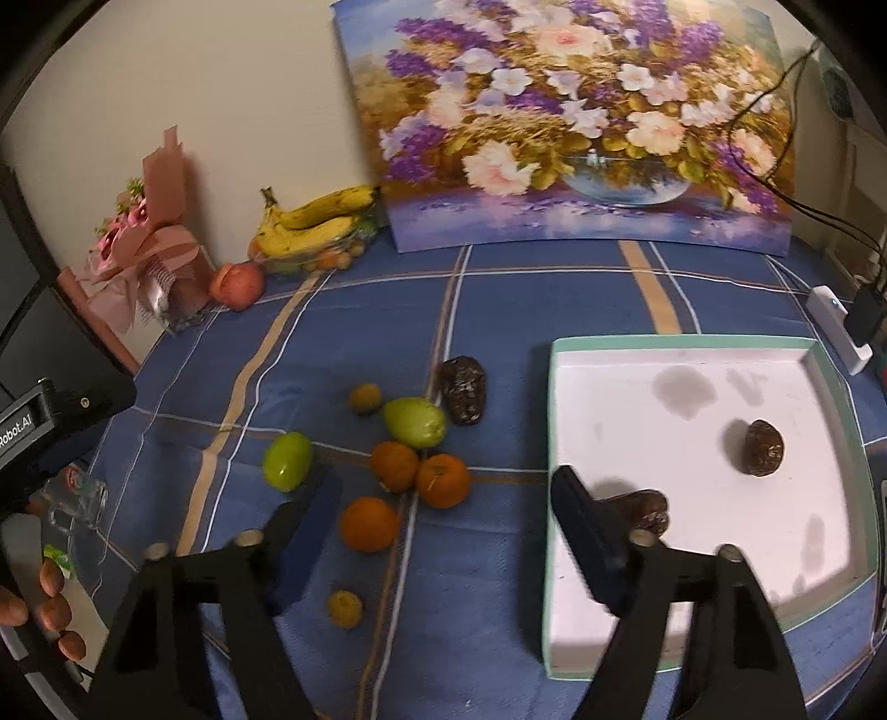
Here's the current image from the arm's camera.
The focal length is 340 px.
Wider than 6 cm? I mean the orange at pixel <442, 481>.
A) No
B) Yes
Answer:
A) No
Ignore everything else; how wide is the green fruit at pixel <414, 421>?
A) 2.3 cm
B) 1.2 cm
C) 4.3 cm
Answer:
C) 4.3 cm
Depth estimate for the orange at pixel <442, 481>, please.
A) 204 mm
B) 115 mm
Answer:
A) 204 mm
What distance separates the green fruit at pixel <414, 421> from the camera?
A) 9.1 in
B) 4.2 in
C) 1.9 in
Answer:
A) 9.1 in
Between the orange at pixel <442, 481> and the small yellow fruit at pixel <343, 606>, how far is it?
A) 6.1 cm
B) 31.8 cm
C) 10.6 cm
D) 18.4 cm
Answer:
C) 10.6 cm
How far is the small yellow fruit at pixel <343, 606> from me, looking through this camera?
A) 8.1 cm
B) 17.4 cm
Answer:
B) 17.4 cm
